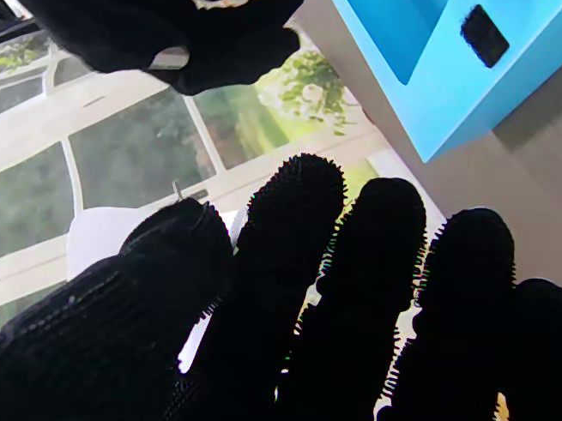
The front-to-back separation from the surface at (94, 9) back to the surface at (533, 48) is 0.040 m.
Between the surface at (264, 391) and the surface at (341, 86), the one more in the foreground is the surface at (264, 391).
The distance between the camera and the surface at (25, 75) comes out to 0.801 m.
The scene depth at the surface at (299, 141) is 0.620 m.
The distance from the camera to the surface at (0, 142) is 0.701 m.
